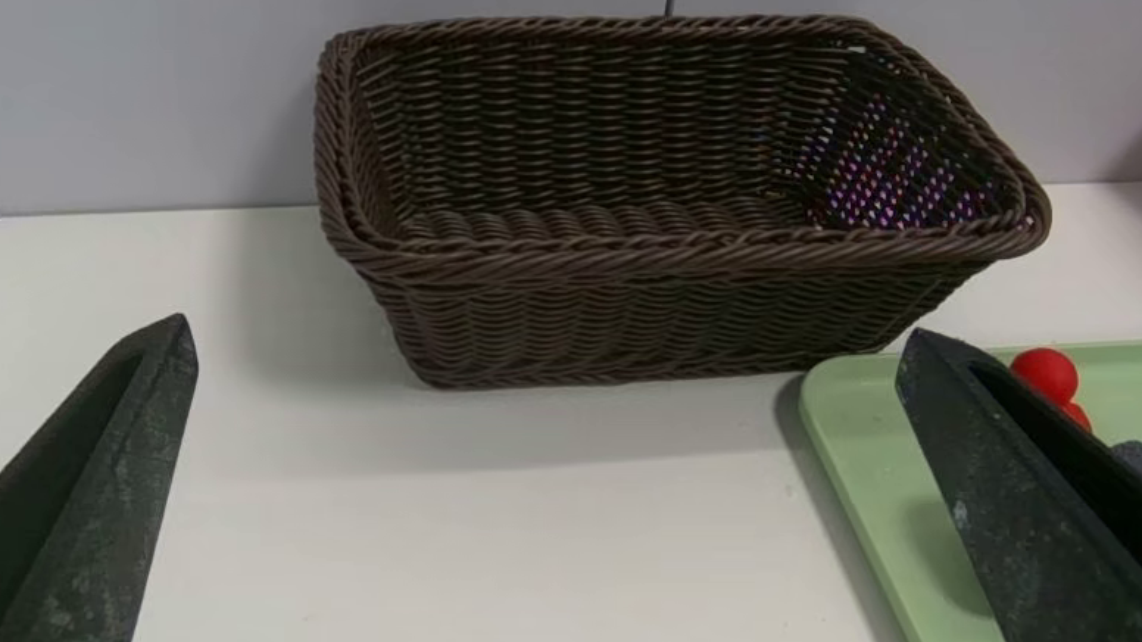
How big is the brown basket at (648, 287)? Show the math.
Actual size ≈ 29.3 cm
Opposite edges: (318, 210), (1037, 182)
Size in pixels = √((1037 − 318)² + (210 − 182)²) = 720 px
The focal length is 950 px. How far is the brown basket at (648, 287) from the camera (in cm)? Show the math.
Distance from the camera = focal length × actual size / size in pixels = 950 × 29.3 / 720 = 38.7 cm
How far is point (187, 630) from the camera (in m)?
0.343
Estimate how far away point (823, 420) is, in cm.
42.2
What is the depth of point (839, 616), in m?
0.351
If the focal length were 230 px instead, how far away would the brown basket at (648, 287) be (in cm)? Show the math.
Distance from the camera = focal length × actual size / size in pixels = 230 × 29.3 / 720 = 9.4 cm
